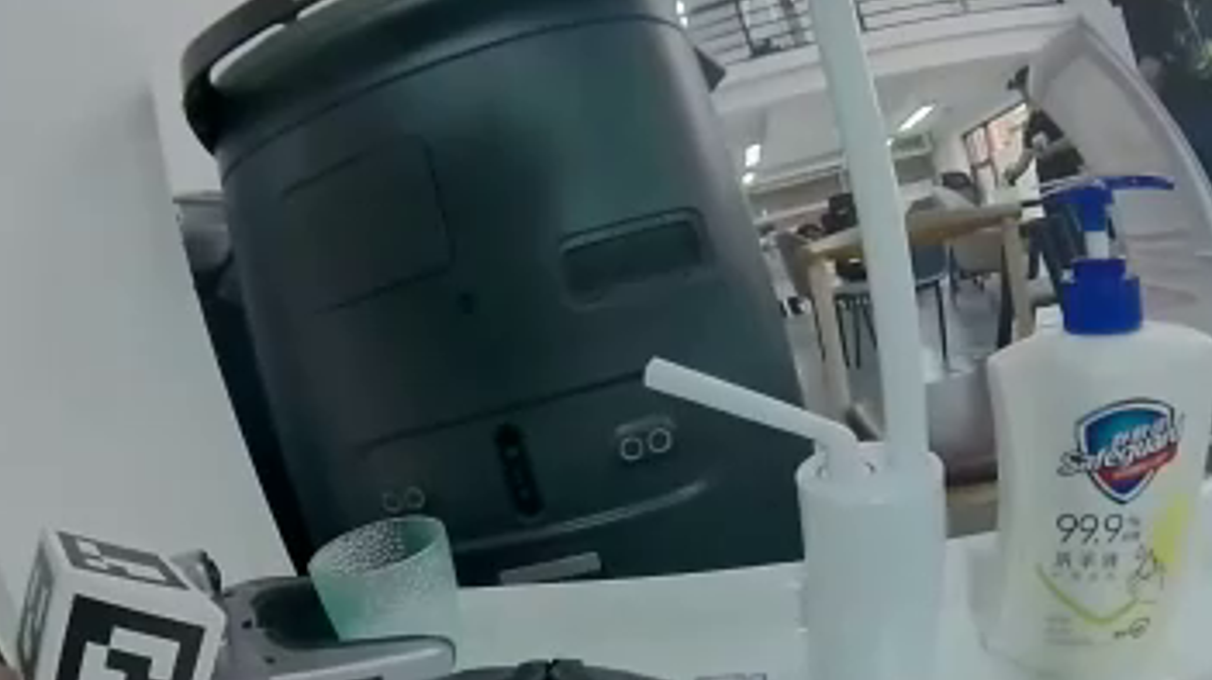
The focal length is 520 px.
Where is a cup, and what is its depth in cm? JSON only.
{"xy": [381, 574], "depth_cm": 24.8}
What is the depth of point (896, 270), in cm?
15.3
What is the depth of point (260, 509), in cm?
45.3
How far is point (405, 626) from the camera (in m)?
0.25
